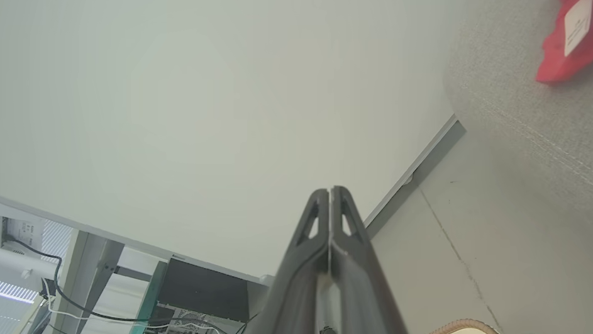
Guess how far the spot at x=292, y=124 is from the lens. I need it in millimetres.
707 mm
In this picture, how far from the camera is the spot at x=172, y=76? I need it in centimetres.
64.7 cm
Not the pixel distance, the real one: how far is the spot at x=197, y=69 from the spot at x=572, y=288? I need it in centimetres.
75.4 cm
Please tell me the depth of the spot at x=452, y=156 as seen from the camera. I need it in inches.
29.9 in
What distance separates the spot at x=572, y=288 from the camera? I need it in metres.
0.412 m
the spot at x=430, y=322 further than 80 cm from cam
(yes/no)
No
